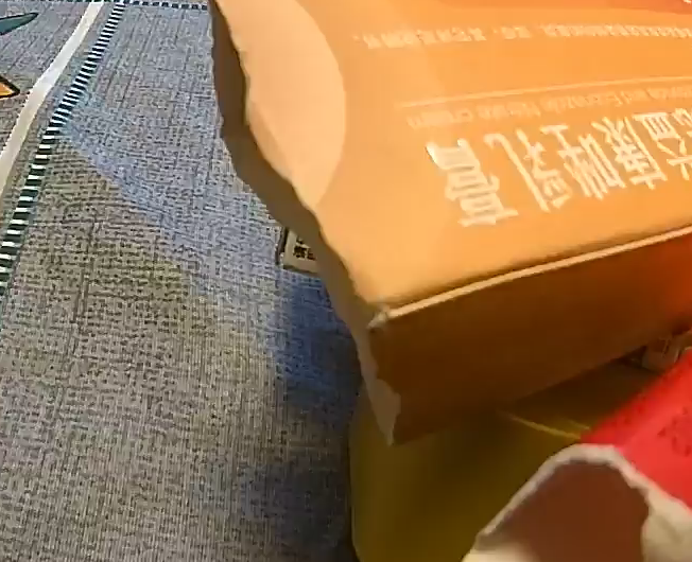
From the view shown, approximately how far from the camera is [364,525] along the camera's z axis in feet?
0.355

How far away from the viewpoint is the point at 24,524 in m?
0.100

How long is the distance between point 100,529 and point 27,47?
181 millimetres

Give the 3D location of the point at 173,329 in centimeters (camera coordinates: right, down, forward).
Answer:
(-3.7, 1.0, 13.7)

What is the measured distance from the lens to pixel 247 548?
0.110 m

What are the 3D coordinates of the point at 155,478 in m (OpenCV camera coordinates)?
(-0.035, 0.037, 0.114)

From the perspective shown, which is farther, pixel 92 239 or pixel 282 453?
pixel 92 239

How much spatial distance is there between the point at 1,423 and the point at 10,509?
1.9 centimetres

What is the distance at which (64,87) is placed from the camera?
7.54 inches

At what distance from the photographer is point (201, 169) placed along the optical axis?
176 mm

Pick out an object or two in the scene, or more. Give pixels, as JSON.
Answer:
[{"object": "orange carton", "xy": [529, 160]}]

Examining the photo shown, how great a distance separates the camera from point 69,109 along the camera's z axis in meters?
0.183

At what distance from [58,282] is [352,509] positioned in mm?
83

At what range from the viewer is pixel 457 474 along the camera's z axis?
9.5 cm

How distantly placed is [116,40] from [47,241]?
0.354 ft

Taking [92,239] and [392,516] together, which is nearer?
[392,516]

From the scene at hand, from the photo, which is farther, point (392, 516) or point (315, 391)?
point (315, 391)

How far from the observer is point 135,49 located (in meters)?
0.215
